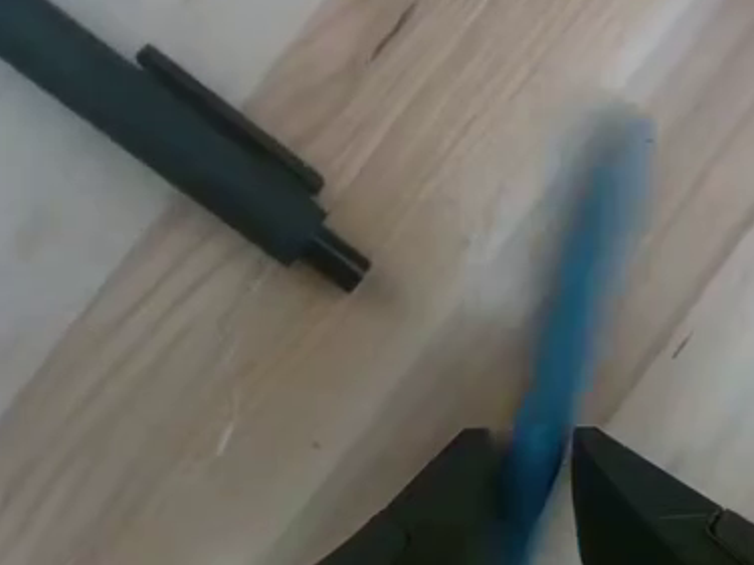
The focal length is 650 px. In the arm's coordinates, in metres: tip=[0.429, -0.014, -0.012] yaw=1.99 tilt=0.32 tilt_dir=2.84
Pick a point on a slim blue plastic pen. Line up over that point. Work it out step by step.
Slim blue plastic pen: at (570, 318)
Going straight down, the gripper lands at: (527, 444)
Error right in the image ≈ 0.008 m
Error up in the image ≈ 0.022 m
Image right, in the arm's axes = (cos(yaw), sin(yaw)) = (cos(1.99), sin(1.99)) = (-0.407, 0.913)
Image up, in the arm's axes = (-sin(yaw), cos(yaw)) = (-0.913, -0.407)
Move = error right × image right + error up × image up = 0.008 × (-0.407, 0.913) + 0.022 × (-0.913, -0.407) = (-0.023, -0.002) m
Goal = tip + move = (0.429, -0.014) + (-0.023, -0.002) = (0.406, -0.016) m
Length of the move = √((-0.023)² + (-0.002)²) = 0.023 m
Lined up already (within 0.02 m)? 0.023 ≥ 0.02, so no
